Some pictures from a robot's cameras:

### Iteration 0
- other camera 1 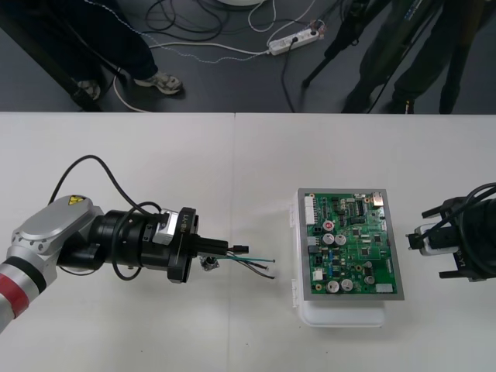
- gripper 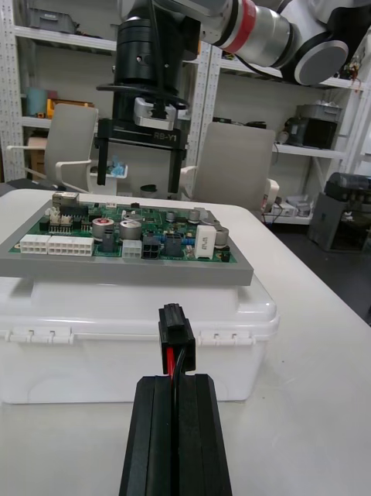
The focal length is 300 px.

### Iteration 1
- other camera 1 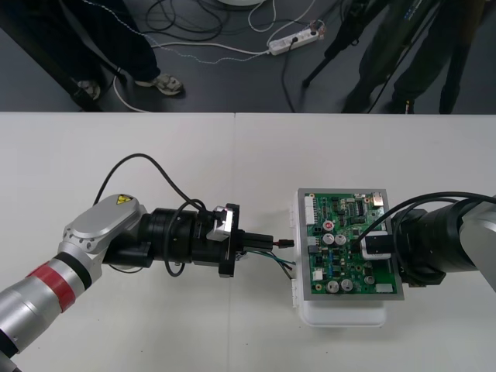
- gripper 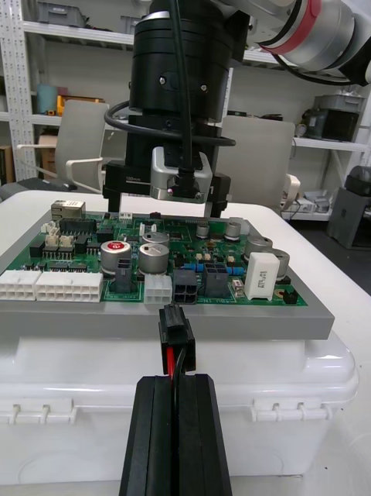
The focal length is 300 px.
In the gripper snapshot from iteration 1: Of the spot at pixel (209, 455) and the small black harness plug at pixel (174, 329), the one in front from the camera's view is the spot at pixel (209, 455).
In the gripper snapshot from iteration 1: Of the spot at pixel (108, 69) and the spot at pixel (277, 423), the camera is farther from the spot at pixel (108, 69).
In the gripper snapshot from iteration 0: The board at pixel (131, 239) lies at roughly 9.8 inches from the camera.
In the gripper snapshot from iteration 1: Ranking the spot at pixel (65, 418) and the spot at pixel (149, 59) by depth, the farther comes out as the spot at pixel (149, 59).
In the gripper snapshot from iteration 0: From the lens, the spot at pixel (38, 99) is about 92.5 inches away.
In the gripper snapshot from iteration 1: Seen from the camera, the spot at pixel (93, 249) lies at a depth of 8.2 inches.
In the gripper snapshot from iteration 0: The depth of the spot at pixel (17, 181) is 73.3 inches.
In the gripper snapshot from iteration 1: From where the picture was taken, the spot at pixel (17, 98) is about 85.0 inches away.
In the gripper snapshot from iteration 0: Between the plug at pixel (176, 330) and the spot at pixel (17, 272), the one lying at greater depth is the spot at pixel (17, 272).
